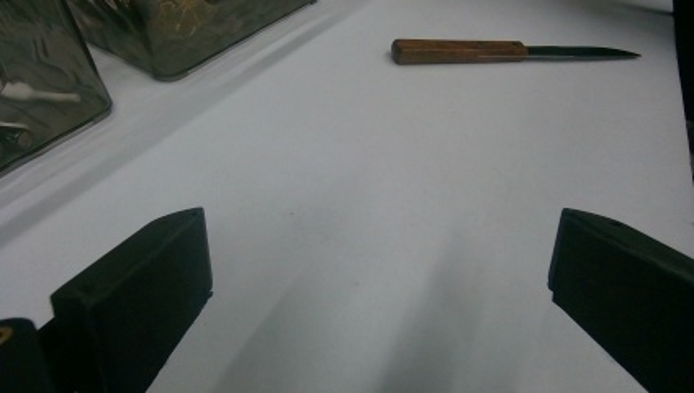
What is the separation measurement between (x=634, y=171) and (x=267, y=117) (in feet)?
0.66

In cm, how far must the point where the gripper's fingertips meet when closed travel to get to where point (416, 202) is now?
5.3

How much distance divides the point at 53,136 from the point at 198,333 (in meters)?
0.11

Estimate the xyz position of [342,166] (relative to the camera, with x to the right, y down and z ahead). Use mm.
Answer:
(-2, -15, 169)

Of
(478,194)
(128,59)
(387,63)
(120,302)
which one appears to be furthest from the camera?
(387,63)

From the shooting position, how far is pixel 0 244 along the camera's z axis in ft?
0.41

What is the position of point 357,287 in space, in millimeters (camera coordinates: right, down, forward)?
(4, 34, 133)

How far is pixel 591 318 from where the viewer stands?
76 mm

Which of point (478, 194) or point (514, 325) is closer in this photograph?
point (514, 325)

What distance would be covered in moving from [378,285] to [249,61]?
155mm

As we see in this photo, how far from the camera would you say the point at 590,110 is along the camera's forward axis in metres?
0.22

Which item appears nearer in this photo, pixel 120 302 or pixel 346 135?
pixel 120 302

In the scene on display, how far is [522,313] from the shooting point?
134 mm

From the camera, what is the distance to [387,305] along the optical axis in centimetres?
13.0

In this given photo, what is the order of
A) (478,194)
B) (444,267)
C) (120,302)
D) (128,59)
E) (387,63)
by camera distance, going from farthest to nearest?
(387,63), (128,59), (478,194), (444,267), (120,302)

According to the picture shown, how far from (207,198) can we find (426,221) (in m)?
0.09

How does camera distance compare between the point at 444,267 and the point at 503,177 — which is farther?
the point at 503,177

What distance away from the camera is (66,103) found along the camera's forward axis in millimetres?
152

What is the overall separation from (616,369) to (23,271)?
21.0 centimetres

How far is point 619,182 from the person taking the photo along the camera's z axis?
18.6 cm

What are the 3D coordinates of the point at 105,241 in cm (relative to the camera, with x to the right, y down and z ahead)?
(-9.0, 1.7, 13.1)

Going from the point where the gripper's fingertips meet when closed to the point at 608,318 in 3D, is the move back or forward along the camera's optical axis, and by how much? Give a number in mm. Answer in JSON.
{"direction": "back", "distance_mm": 41}

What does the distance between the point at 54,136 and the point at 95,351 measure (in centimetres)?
14.4

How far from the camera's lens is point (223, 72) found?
0.662 feet

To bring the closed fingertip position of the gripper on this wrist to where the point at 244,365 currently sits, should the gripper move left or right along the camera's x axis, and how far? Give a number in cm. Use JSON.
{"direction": "left", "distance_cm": 4.2}

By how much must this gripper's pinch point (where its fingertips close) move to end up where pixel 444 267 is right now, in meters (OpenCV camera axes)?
(0.029, 0.021, 0.029)

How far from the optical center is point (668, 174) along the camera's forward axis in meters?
0.20
